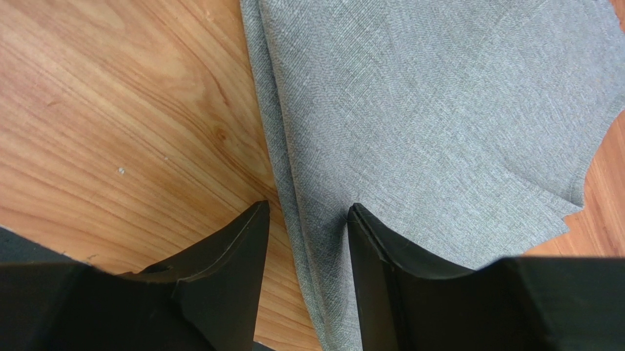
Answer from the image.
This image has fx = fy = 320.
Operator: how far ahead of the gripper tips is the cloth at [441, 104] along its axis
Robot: 6.8 cm.
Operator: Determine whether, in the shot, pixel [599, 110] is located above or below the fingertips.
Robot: Above.
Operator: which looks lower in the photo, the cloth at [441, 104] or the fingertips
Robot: The fingertips.
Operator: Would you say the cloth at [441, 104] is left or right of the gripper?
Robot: Right.
